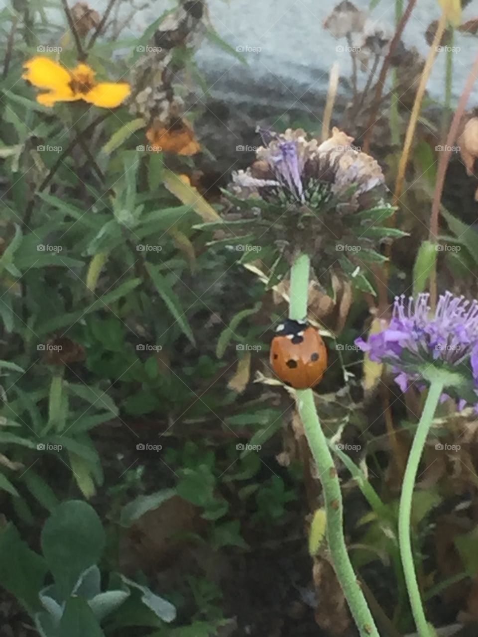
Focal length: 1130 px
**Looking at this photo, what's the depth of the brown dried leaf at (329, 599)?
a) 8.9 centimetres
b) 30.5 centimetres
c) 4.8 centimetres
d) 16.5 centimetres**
d

